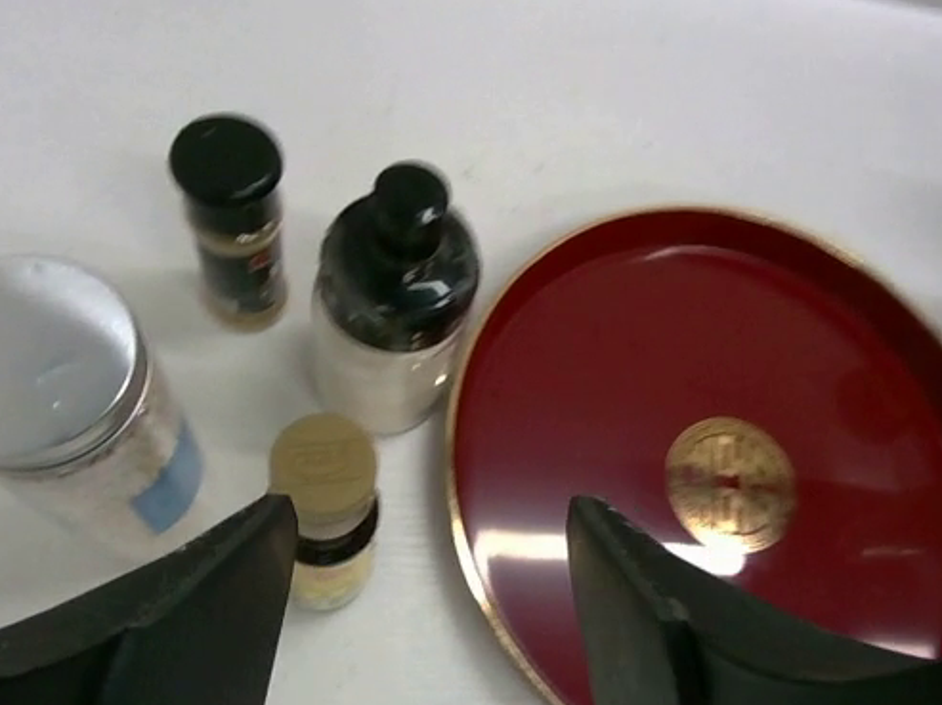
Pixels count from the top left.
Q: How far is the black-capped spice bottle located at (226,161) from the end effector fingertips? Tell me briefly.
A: Estimated at 0.184 m.
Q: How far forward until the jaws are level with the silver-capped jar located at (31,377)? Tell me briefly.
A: Approx. 0.048 m.
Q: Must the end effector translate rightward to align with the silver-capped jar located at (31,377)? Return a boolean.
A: false
